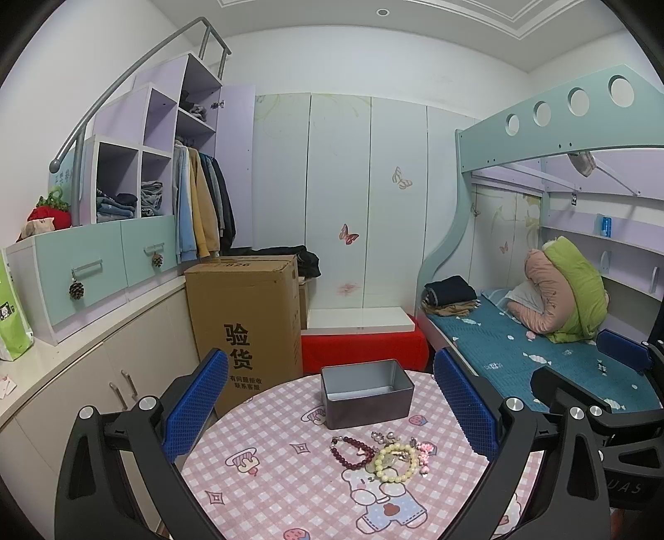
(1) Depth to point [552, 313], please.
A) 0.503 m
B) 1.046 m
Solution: B
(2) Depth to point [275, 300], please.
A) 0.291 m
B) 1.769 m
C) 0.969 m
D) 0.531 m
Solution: C
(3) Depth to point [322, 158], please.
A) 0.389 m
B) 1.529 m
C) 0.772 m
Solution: B
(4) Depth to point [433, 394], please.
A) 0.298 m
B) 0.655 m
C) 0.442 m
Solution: C
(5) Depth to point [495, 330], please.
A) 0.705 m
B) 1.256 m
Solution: B
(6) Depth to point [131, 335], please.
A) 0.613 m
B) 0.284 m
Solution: A
